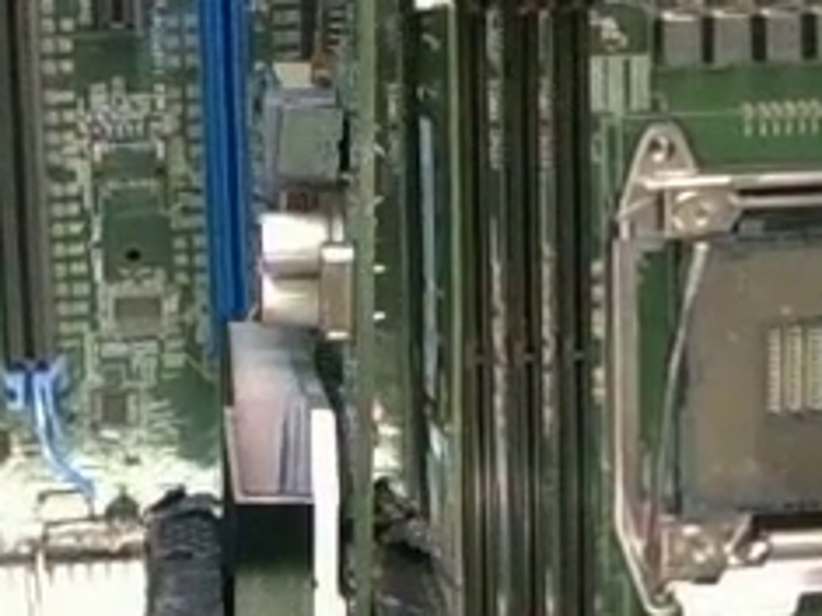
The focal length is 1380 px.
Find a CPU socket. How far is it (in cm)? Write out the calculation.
Location: (799, 435)
Edges: (784, 169), (808, 592)
Size in pixels = √((808 - 784)² + (592 - 169)²) = 424 px
Physical size ≈ 8.6 cm
Distance = focal length · physical size / size in pixels = 1380 · 8.6 / 424 = 28.0 cm
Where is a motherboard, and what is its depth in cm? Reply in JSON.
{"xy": [715, 22], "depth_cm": 26.9}
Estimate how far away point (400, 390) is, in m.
0.278
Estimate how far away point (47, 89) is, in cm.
27.2
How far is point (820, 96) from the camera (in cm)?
27.8
